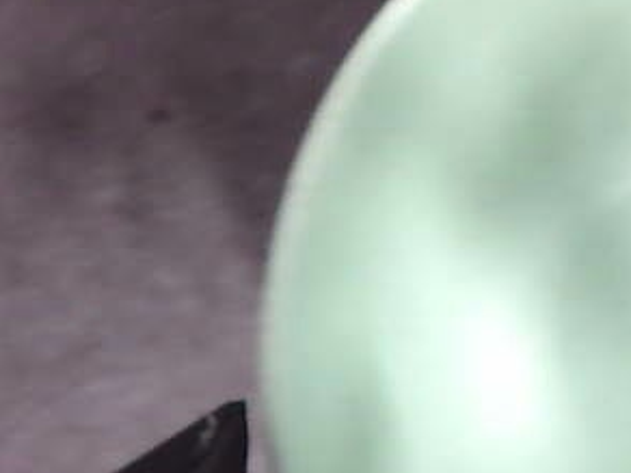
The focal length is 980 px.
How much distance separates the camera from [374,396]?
0.566ft

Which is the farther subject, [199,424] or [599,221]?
[599,221]

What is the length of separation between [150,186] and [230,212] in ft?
0.06

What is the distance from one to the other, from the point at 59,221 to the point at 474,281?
0.10 m

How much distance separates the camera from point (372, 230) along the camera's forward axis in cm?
17.1

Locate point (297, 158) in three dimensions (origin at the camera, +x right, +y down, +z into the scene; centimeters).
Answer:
(-0.4, -1.9, 24.2)

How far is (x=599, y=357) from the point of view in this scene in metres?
0.21

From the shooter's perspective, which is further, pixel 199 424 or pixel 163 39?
pixel 163 39

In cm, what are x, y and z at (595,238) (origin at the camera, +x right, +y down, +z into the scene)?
(6.3, 0.1, 21.6)

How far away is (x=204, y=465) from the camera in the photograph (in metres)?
0.12

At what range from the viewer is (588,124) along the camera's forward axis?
20.3 centimetres

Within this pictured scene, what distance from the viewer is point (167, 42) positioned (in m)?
0.24

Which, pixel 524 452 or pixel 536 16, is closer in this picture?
pixel 536 16

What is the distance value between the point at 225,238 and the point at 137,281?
2.3 centimetres

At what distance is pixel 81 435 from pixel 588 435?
0.382 ft

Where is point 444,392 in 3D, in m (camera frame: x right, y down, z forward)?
(0.025, 0.031, 0.192)

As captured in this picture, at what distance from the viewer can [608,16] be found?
0.18 m

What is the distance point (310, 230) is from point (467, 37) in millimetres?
47

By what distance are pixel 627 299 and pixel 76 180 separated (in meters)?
0.13

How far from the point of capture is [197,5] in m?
0.25

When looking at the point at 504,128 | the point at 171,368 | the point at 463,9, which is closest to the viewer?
the point at 463,9

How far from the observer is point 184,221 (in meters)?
0.24

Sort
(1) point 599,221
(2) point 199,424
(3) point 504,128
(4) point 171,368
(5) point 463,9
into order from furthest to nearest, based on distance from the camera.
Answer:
(4) point 171,368 → (1) point 599,221 → (3) point 504,128 → (5) point 463,9 → (2) point 199,424
